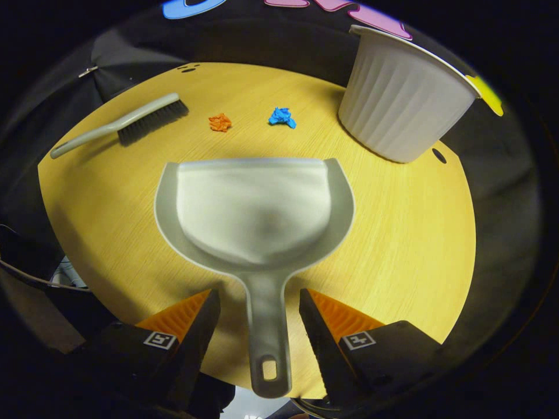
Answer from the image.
How far is the dustpan seen at 259,215 from where the picture was taken (inches)? Tell me briefly.
It's roughly 7.9 inches from the lens.
How far is the small broom seen at 131,125 from where the picture was taken (inches)? Tell me briefly.
It's roughly 8.3 inches from the lens.
How far is the surface at 347,331 from where the picture was taken (inches)? Tell me briefly.
It's roughly 3.1 inches from the lens.
How far is the blue scrap seen at 282,117 from where the picture was taken (inches)? Tell me briefly.
It's roughly 10.6 inches from the lens.
How far is the orange scrap seen at 220,123 from where the picture was taken (inches)? Tell me briefly.
It's roughly 10.1 inches from the lens.
